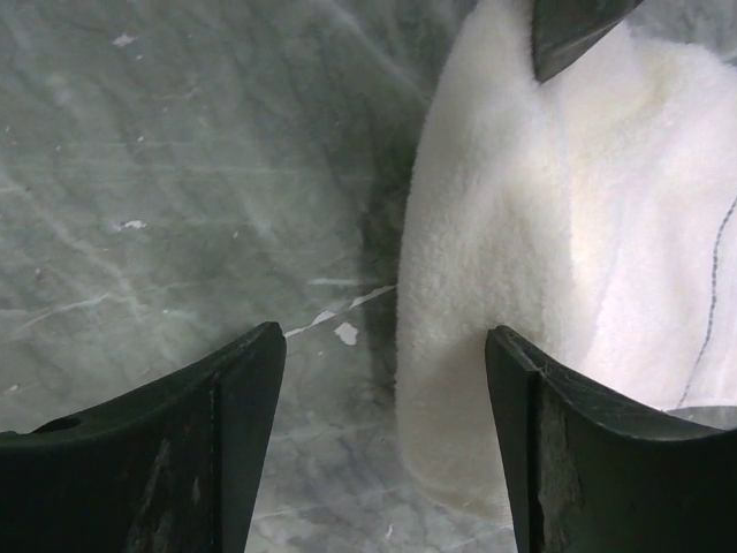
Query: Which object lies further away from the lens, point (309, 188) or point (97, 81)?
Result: point (309, 188)
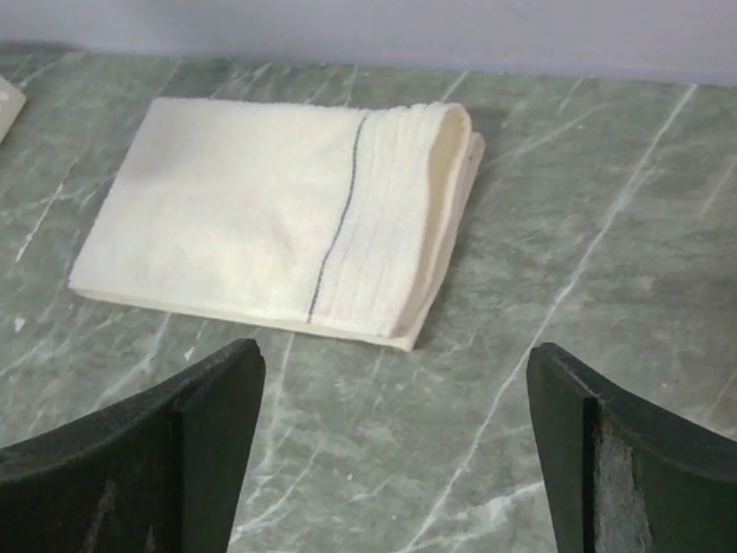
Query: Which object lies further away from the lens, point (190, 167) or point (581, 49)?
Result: point (190, 167)
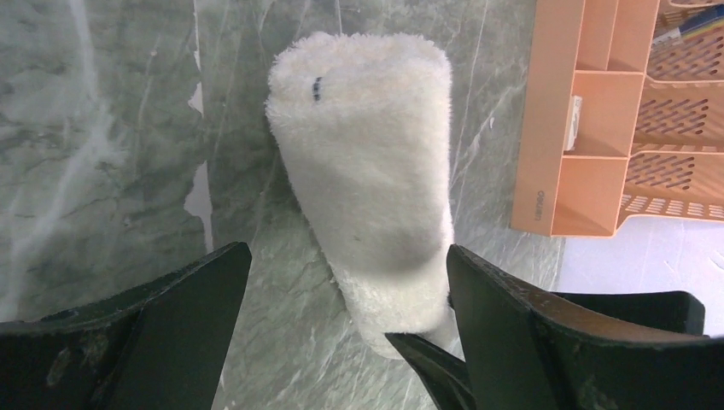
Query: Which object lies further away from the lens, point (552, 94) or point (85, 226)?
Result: point (552, 94)
